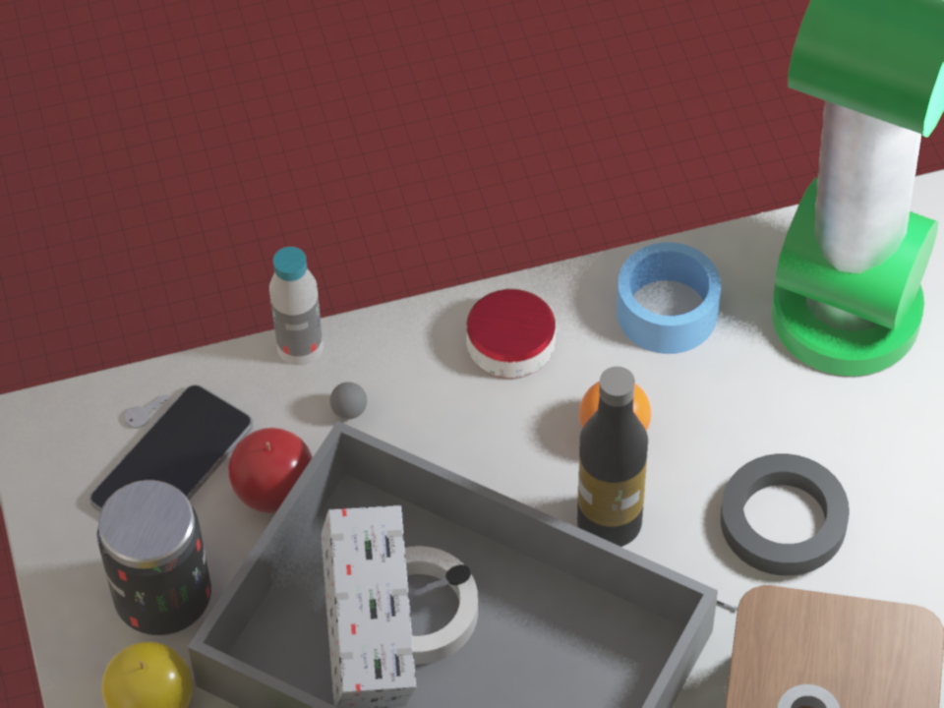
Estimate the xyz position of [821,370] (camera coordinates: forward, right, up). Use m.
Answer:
(2.500, 0.331, -0.015)

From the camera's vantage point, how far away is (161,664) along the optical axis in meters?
2.26

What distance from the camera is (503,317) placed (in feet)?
8.21

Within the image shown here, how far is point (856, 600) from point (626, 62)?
1.61 m

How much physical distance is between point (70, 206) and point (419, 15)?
0.58m

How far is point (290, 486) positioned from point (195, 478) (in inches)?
4.36

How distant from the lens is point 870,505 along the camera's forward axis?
2.42m

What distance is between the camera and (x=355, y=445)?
94.25 inches

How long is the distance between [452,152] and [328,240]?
22.4 centimetres

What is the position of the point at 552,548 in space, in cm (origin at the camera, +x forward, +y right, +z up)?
(236.0, 7.2, -17.4)

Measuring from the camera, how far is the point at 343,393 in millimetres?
2458

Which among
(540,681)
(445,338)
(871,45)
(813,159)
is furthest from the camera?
(813,159)

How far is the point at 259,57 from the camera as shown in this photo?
148.28 inches

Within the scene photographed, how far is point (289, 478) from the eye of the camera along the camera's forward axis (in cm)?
237.6

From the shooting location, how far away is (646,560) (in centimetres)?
230.7

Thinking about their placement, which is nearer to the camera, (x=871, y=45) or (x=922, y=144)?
(x=871, y=45)

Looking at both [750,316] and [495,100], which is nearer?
[750,316]
